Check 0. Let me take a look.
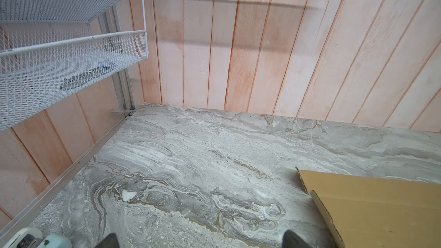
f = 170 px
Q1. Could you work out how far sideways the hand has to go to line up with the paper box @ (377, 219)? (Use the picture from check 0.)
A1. 9.9 inches to the right, approximately.

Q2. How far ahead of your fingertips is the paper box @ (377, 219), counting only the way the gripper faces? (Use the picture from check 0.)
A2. 3.9 inches along the approach axis.

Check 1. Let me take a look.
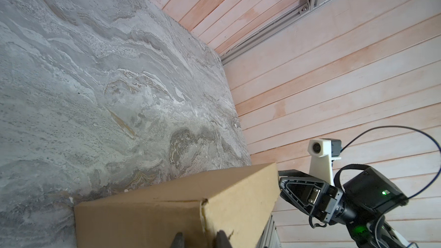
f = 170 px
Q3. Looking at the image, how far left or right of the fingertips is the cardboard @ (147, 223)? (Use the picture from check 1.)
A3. For the cardboard @ (147, 223): 1.4 inches to the left.

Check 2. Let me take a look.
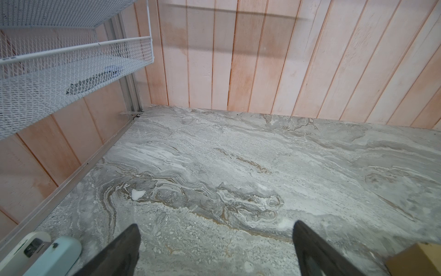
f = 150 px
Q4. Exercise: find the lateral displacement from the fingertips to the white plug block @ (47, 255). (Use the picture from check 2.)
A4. Close to 6.4 inches to the left.

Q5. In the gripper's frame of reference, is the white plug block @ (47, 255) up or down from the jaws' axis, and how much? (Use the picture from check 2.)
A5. 2.8 inches down.

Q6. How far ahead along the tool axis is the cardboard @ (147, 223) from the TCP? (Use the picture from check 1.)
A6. About 0.7 inches.

